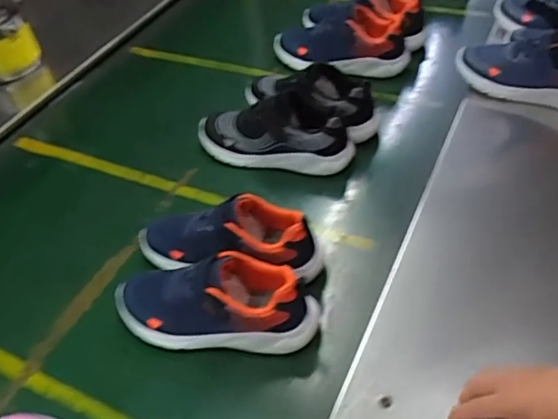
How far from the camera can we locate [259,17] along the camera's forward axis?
139.9 cm

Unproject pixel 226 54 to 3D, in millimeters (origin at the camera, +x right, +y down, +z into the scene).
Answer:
(-156, -455, 1553)

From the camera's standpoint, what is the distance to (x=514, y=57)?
0.886m

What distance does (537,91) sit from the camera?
34.37 inches

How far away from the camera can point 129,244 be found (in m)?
0.799

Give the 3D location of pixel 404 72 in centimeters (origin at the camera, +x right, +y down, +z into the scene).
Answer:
(25.2, -27.3, 105.5)

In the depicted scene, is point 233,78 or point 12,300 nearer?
point 12,300

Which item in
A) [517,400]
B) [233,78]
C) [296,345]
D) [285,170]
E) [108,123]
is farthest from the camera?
[108,123]

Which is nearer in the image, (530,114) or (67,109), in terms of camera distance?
(530,114)

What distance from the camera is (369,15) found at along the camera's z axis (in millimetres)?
1060

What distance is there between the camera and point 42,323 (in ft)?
2.352

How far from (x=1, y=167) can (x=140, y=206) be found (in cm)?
26.2

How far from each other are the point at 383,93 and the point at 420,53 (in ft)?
0.380

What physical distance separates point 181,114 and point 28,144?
0.331m

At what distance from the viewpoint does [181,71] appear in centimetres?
114.5

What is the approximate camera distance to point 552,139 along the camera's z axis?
0.867m

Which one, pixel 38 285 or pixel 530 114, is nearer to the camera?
pixel 38 285

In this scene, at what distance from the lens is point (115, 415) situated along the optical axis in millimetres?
627

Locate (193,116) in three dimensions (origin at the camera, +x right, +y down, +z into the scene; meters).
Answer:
(-0.194, -0.212, 1.201)

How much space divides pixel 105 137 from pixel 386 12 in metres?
0.687

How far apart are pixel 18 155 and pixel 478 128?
82.4 centimetres

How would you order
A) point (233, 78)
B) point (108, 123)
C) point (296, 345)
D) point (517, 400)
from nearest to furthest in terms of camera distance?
1. point (517, 400)
2. point (296, 345)
3. point (233, 78)
4. point (108, 123)

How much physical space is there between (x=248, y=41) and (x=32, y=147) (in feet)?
2.325
